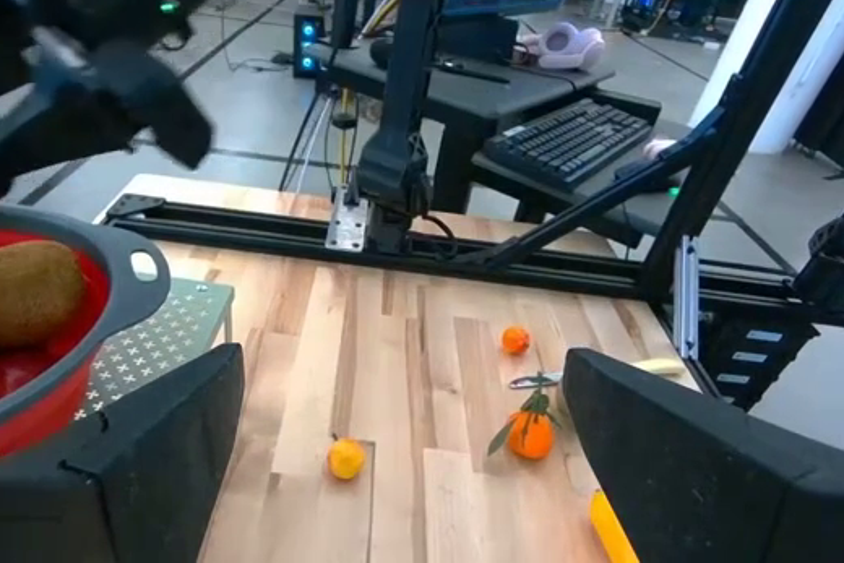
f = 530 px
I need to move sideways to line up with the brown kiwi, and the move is 0.189 m to the left.
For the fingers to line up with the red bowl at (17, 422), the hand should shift 0.156 m to the left.
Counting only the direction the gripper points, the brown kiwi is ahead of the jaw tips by 0.156 m.
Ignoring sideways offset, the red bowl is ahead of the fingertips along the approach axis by 0.090 m.
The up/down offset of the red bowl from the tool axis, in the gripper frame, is 0.079 m down.
